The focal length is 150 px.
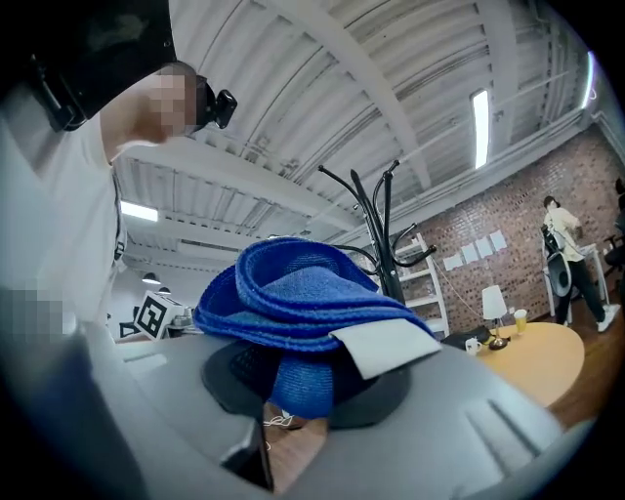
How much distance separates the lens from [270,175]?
5.662 feet

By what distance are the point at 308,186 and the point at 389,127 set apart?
132.2 centimetres

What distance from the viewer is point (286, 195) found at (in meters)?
1.799

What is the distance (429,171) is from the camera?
76.27 inches

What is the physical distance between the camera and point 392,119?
108.6cm

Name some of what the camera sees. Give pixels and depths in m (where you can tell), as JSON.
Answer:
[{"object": "rack", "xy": [386, 244], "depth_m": 0.373}, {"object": "cloth", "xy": [299, 303]}]

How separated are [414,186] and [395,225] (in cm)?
81.9

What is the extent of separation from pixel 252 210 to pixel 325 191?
128.9 centimetres

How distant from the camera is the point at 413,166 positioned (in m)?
1.641

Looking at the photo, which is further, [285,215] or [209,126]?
[285,215]

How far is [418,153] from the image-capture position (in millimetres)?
1347

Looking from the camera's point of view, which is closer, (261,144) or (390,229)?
(261,144)

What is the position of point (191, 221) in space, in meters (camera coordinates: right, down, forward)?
(-2.266, -0.465, 2.335)

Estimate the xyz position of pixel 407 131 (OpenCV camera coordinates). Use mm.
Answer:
(977, -1162, 1114)

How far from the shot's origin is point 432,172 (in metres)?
1.949

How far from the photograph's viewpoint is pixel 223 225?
266.2cm

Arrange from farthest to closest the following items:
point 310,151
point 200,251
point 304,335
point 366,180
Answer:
point 200,251
point 366,180
point 310,151
point 304,335

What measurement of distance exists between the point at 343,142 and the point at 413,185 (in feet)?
5.450
